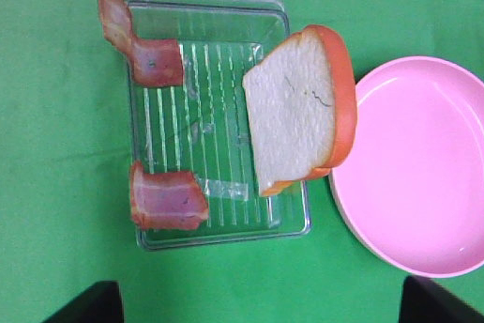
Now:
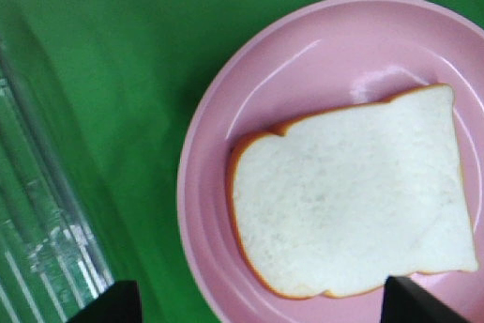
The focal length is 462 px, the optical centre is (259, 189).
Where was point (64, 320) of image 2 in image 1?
[244, 179]
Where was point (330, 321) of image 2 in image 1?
[385, 235]
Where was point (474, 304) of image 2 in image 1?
[465, 251]
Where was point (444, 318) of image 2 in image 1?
on the gripper
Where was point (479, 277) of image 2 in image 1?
[470, 238]
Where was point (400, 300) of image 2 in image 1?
on the gripper
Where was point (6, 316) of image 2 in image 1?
[214, 166]
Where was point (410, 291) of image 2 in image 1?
on the gripper
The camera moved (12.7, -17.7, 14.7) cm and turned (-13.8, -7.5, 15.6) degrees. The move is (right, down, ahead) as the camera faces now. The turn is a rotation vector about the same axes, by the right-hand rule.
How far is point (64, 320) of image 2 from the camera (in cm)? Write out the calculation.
Match in image 1: (244, 179)
Lens distortion: small
Corrected for the turn = (244, 179) rotated by (13.8, 7.5, -15.6) degrees = (287, 62)
Shift in y = 62 - 320 = -258 px
Pixels from centre = 62 - 189 = -127 px
Depth = (focal length * move down - pixels from centre * move ahead) / shift = (462 * (-17.7) - (-127) * 14.7) / (-258) = (-8177.4 - (-1866.9)) / (-258) = -6310.5 / (-258) = 24.5 cm
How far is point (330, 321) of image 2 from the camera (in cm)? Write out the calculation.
Match in image 1: (385, 235)
Lens distortion: small
Corrected for the turn = (385, 235) rotated by (13.8, 7.5, -15.6) degrees = (447, 77)
Shift in y = 77 - 321 = -244 px
Pixels from centre = 77 - 189 = -112 px
Depth = (focal length * move down - pixels from centre * move ahead) / shift = (462 * (-17.7) - (-112) * 14.7) / (-244) = (-8177.4 - (-1646.4)) / (-244) = -6531 / (-244) = 26.8 cm
